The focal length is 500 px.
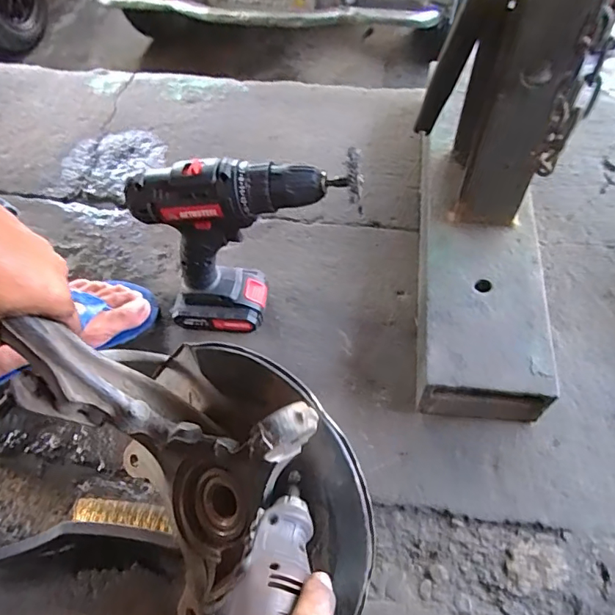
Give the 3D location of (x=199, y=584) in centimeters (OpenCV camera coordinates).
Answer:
(-8.6, 22.0, 37.7)

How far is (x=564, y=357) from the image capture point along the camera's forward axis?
565 millimetres

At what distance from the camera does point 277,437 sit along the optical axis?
0.29m

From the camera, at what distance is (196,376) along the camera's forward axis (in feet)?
1.43

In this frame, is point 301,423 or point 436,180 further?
point 436,180

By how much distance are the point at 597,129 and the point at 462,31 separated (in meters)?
0.36

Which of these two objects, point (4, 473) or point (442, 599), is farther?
point (4, 473)

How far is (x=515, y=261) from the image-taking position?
22.35 inches

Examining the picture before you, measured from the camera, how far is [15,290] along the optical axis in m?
0.34

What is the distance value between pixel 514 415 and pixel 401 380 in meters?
0.12

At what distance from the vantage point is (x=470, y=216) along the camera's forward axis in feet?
1.99

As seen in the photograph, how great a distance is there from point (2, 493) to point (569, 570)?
55.9 centimetres

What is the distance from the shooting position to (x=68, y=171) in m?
0.81

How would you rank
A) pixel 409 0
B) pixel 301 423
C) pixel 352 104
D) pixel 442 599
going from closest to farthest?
pixel 301 423, pixel 442 599, pixel 352 104, pixel 409 0

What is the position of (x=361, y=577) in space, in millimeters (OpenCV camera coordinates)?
(36, 182, 319)

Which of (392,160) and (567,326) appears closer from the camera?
(567,326)

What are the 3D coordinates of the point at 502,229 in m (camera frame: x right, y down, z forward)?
(0.229, -0.090, 0.597)

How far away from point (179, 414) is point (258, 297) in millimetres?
224

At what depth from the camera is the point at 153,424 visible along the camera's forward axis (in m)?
0.39

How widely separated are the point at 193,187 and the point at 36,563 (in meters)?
0.38

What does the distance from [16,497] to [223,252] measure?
37.8cm

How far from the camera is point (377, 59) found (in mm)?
2661

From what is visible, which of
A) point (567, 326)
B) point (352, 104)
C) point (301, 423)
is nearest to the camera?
point (301, 423)
